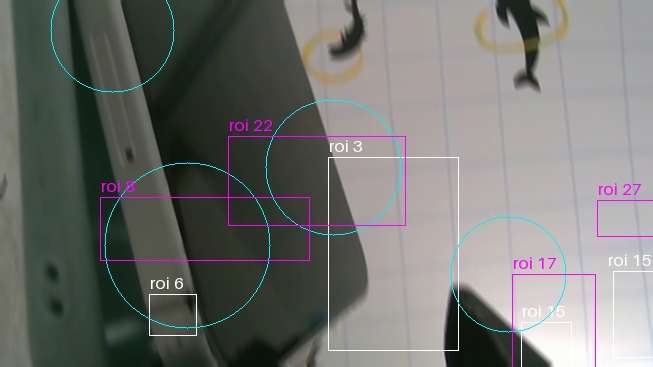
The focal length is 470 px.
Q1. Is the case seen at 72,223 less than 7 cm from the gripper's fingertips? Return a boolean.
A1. true

